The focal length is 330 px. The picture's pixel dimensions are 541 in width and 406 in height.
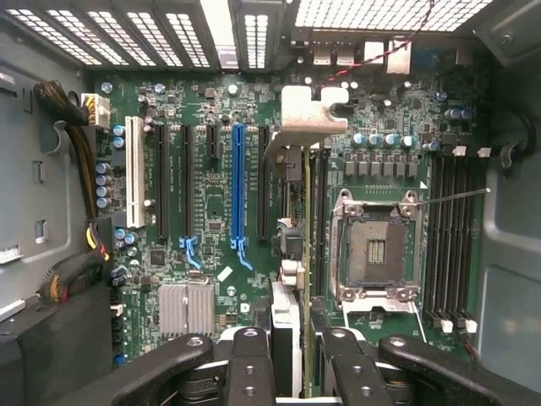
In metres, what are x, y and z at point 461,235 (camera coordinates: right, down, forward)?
(0.163, 0.024, 0.280)

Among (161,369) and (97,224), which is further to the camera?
(97,224)

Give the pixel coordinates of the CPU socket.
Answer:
(377, 249)

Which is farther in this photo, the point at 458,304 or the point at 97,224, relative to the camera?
the point at 458,304

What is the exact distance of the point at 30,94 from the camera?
0.201 meters

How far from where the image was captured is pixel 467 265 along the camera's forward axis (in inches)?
11.04

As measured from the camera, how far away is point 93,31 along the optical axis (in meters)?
0.192

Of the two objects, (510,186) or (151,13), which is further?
(510,186)

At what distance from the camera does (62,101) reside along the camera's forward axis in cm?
19.9

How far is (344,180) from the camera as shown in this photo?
0.274 meters

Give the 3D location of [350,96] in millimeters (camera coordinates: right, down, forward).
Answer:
(65, -89, 268)

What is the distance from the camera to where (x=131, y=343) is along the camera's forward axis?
0.279 metres

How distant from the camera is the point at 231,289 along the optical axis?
10.91 inches

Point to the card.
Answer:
(300,245)

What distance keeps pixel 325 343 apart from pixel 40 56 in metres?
0.238

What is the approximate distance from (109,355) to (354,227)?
21.8 centimetres

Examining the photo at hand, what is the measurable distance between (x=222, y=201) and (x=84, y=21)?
14.8cm

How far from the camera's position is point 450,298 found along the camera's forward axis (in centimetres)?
28.0

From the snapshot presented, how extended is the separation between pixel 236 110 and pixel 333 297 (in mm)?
174
